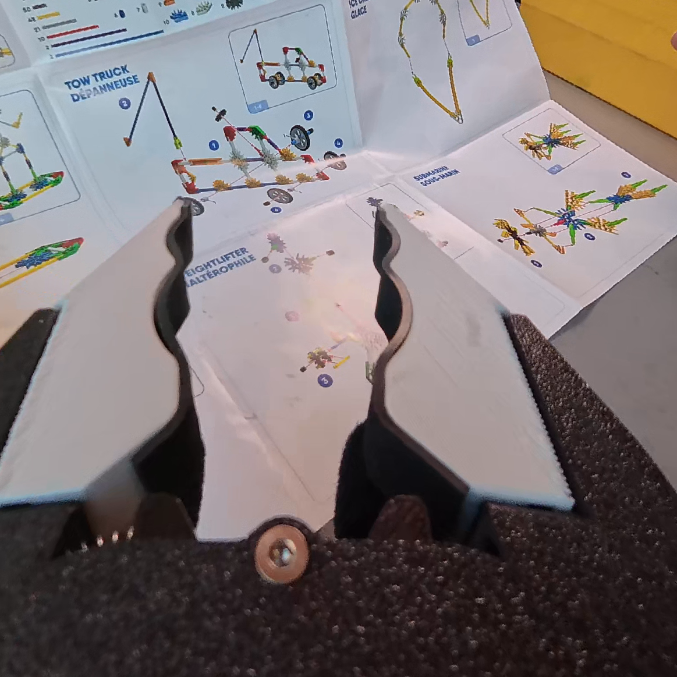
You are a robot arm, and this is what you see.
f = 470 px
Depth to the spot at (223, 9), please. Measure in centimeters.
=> roughly 23.9 centimeters
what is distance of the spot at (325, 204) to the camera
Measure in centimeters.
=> roughly 29.2 centimeters
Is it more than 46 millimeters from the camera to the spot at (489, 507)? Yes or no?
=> yes
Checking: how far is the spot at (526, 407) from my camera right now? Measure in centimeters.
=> roughly 8.0 centimeters
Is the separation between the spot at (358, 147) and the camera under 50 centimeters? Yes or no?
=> yes
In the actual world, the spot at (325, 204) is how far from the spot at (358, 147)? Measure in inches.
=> roughly 2.8 inches
